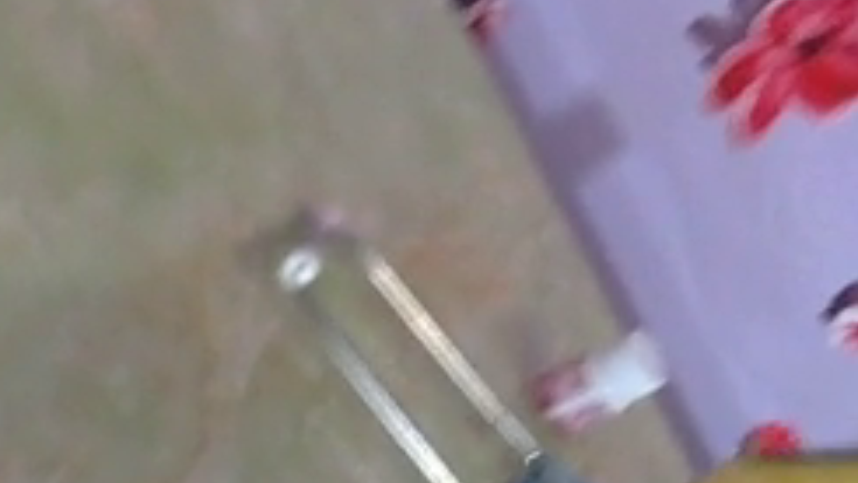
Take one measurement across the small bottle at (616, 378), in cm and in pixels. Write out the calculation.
Actual span ≈ 5.5 cm
Endpoints: (536, 412), (661, 359)
Span in the image = sqrt((661 - 536)^2 + (412 - 359)^2) = 136 px
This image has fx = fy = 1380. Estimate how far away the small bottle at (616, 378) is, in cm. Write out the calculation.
Depth = focal length * actual span / span in the image = 1380 * 5.5 / 136 = 55.8 cm
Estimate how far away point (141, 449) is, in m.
0.377
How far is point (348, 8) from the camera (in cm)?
61.2
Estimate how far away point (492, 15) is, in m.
0.777
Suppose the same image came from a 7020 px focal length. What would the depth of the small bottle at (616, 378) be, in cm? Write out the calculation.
Depth = focal length * actual span / span in the image = 7020 * 5.5 / 136 = 283.9 cm
